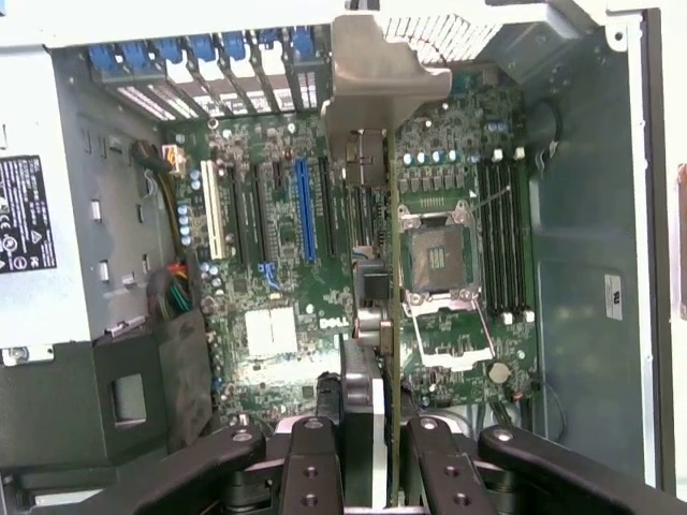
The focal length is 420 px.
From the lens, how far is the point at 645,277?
0.811 feet

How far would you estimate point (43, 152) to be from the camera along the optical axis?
0.766 feet

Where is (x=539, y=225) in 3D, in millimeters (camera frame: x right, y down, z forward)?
(178, -33, 380)

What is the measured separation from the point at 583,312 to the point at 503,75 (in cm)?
21.0

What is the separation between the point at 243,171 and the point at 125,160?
0.332 ft

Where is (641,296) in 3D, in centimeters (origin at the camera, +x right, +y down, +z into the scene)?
(17.8, 2.0, 24.9)

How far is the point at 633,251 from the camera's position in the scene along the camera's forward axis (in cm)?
25.4

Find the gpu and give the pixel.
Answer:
[378,322]

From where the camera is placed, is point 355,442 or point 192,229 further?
point 192,229

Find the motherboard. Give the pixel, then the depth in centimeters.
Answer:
(268, 333), 38.6 centimeters

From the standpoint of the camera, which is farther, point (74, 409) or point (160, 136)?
point (160, 136)

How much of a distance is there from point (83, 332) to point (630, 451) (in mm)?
346

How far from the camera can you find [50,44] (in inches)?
8.93

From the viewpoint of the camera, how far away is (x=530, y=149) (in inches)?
14.86

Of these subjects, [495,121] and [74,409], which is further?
[495,121]

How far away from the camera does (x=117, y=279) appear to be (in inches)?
11.00

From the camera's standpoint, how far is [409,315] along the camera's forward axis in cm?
39.1

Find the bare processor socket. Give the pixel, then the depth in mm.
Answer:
(442, 258), 390 mm

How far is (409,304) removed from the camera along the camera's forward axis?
0.387 m

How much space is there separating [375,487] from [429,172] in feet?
1.035
